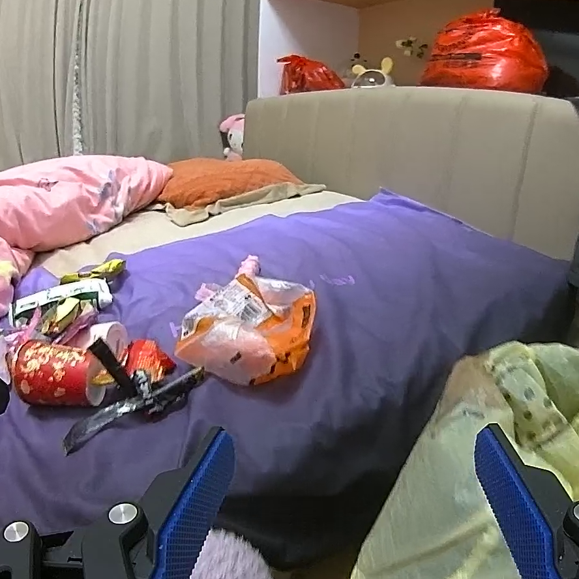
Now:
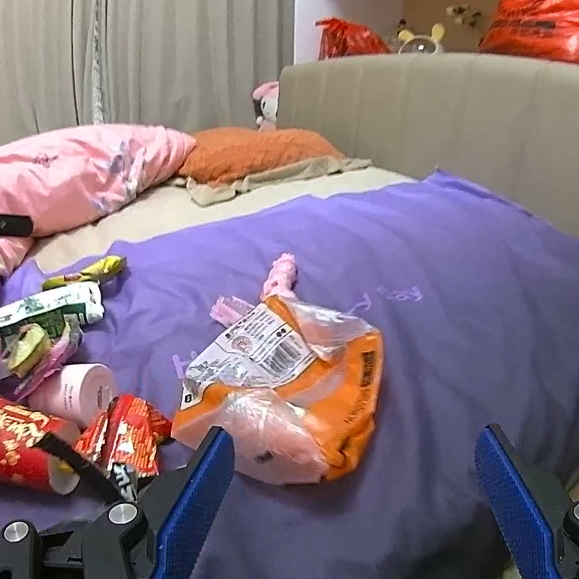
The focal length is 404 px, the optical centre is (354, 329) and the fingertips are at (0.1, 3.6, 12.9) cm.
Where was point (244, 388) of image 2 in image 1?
[223, 318]
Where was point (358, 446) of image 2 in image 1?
[297, 357]
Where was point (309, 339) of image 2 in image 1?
[267, 301]
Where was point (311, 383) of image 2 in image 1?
[268, 327]
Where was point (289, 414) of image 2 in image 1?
[252, 331]
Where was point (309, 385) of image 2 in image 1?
[266, 328]
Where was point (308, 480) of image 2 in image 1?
[264, 373]
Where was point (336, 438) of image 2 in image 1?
[282, 350]
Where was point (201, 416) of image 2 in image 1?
[196, 338]
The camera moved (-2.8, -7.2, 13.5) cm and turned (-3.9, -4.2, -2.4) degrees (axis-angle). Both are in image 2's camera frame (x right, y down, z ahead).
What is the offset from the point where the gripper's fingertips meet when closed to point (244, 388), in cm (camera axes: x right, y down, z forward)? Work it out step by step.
Match in image 1: (223, 318)
Lens distortion: small
Without the rotation = (223, 318) rotated by (3.9, 4.2, 2.4) degrees = (256, 286)
Shift in y = 286 - 388 = -102 px
Pixels from centre = 286 - 329 = -43 px
Depth = (focal length × move down - pixels from centre × move ahead) / shift = (404 × (-7.2) - (-43) × 13.5) / (-102) = (-2908.8 - (-580.5)) / (-102) = -2328.3 / (-102) = 22.8 cm
Right of the camera ≈ -6.4 cm
Down from the camera ≈ 3.5 cm
From the fingertips = (right, down, depth) - fingertips = (-6.4, 3.5, 22.8) - (0.1, 3.6, 12.9) = (-6.5, -0.1, 9.9) cm
Is that point where the fingertips would close? no
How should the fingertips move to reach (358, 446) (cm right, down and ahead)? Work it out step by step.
Match in image 1: (297, 357)
Lens distortion: small
Without the rotation = (297, 357) rotated by (3.9, 4.2, 2.4) degrees = (327, 328)
Shift in y = 328 - 446 = -118 px
Pixels from centre = 328 - 329 = -1 px
Depth = (focal length × move down - pixels from centre × move ahead) / shift = (404 × (-7.2) - (-1) × 13.5) / (-118) = (-2908.8 - (-13.5)) / (-118) = -2895.3 / (-118) = 24.5 cm
Right of the camera ≈ 0.2 cm
Down from the camera ≈ 7.3 cm
From the fingertips = (right, down, depth) - fingertips = (0.2, 7.3, 24.5) - (0.1, 3.6, 12.9) = (0.1, 3.7, 11.6) cm
Is that point where the fingertips would close? no
